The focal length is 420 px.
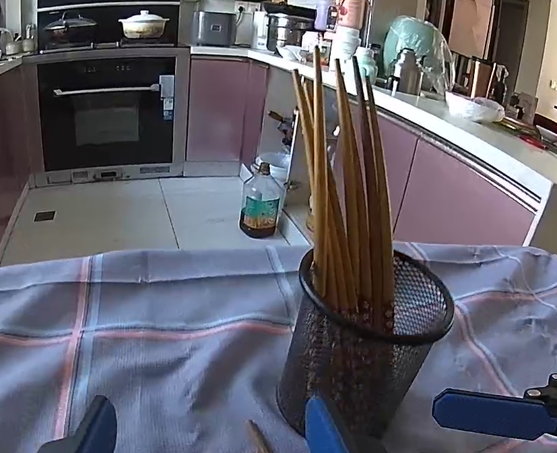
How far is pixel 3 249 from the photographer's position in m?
1.497

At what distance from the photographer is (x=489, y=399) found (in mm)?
156

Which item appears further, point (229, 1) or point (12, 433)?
point (229, 1)

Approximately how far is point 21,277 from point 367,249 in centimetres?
27.8

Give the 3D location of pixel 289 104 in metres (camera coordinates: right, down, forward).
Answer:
(0.065, -0.593, 1.953)

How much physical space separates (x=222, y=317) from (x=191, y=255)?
0.083m

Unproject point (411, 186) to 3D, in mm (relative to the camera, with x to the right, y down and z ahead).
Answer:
(365, -117, 1092)

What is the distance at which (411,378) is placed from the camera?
21.4 centimetres

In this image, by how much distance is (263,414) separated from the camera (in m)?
0.240

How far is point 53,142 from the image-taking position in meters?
2.069

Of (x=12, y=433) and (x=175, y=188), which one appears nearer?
(x=12, y=433)

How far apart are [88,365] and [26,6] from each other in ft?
9.014

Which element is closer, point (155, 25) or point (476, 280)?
point (476, 280)

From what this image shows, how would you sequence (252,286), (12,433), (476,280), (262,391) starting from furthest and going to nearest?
(476,280)
(252,286)
(262,391)
(12,433)

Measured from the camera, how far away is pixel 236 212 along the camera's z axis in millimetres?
2138

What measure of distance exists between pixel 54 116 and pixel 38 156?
0.253m

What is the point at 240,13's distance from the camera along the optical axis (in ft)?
8.388

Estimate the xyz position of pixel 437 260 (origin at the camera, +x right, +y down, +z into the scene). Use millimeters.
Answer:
(181, 32, 445)

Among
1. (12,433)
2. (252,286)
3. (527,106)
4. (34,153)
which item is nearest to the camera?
(12,433)

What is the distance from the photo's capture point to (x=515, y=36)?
359.8cm

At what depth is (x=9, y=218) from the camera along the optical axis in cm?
164.3

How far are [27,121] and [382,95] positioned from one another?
6.019 feet

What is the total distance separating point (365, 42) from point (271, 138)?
2.365 ft
